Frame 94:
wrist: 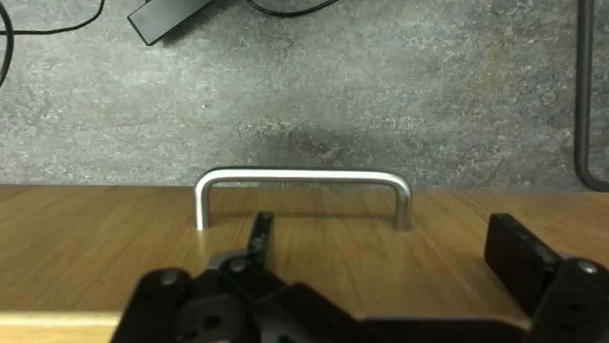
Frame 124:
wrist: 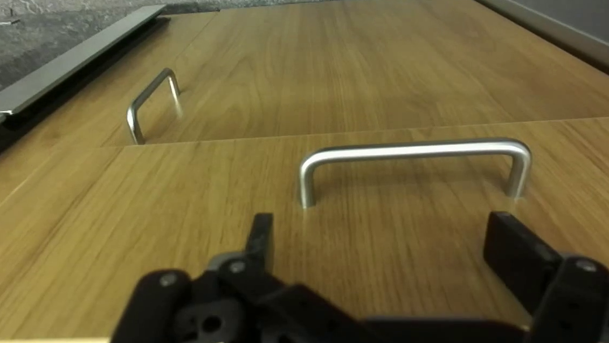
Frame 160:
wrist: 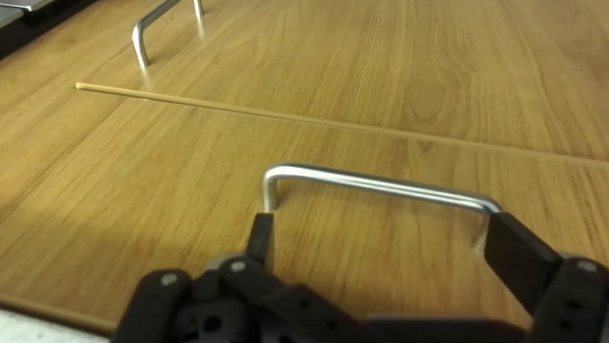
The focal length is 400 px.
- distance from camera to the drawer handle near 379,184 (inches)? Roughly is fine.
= 7
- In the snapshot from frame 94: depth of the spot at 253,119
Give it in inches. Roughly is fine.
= 38
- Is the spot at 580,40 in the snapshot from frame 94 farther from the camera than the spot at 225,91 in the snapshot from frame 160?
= yes
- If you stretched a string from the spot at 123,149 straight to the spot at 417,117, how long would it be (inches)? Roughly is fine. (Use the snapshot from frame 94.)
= 29
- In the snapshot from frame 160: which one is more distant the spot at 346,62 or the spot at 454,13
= spot at 454,13
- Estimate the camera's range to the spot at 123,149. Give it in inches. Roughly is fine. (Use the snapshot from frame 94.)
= 39
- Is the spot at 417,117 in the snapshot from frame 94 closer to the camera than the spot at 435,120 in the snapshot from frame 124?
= no
